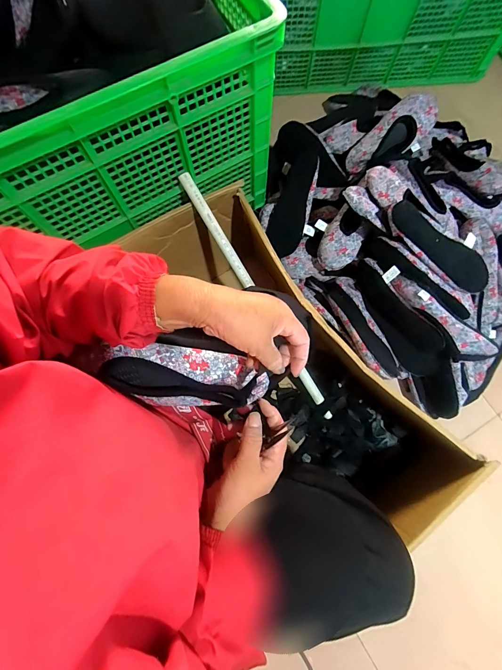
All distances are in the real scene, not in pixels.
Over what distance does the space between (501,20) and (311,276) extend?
1009 mm

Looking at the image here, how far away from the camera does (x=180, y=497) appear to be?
286 millimetres

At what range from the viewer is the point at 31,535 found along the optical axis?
18.1cm

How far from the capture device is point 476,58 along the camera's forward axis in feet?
3.53

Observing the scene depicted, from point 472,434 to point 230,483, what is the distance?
789 millimetres

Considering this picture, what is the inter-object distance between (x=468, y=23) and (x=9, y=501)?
1.55m

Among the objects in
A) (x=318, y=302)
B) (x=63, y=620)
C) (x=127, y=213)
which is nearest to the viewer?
(x=63, y=620)

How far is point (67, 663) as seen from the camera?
0.17 meters

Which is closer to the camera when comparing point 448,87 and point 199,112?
point 199,112

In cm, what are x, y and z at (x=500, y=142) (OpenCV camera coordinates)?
(86.2, -66.5, 110.6)

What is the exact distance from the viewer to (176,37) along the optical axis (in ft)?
1.79

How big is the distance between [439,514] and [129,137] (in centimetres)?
80.7

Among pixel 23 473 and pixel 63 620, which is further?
pixel 23 473

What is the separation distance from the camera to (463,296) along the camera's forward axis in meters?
0.68

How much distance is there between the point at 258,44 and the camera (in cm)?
50.2

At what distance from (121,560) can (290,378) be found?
70.2 cm

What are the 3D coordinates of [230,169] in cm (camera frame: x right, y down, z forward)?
(-4.5, -37.2, 72.3)

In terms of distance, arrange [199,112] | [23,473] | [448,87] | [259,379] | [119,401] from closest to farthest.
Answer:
[23,473]
[119,401]
[259,379]
[199,112]
[448,87]

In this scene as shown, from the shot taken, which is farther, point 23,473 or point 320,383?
point 320,383

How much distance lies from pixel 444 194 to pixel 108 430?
2.991 ft

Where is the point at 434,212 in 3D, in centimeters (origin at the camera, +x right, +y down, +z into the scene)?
(42.9, -28.6, 74.8)

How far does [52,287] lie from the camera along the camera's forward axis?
12.41 inches

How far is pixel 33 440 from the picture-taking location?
0.689ft
